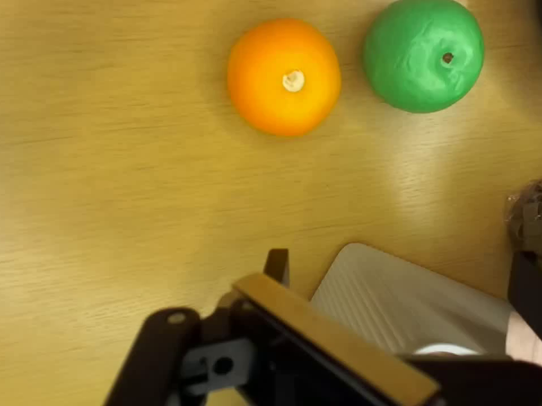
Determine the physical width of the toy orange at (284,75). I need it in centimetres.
7.4 centimeters

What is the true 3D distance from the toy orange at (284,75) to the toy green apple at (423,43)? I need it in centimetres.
8.8 centimeters

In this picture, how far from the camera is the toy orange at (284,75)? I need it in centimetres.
26.0 centimeters

